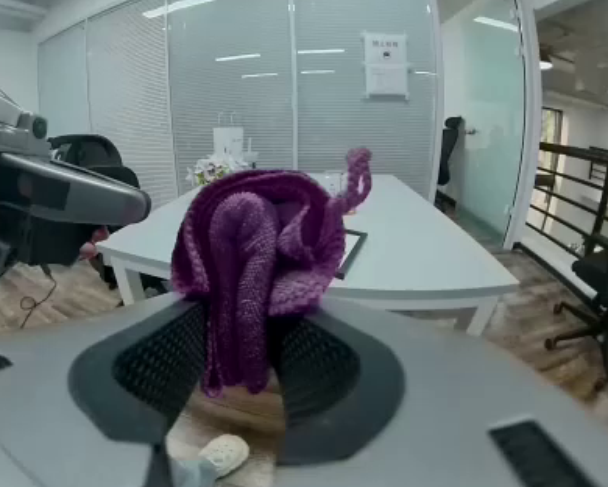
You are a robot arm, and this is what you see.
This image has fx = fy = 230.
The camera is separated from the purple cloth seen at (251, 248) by 9.4 centimetres.
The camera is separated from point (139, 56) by 125.1 centimetres.
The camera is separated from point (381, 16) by 120.1 centimetres.
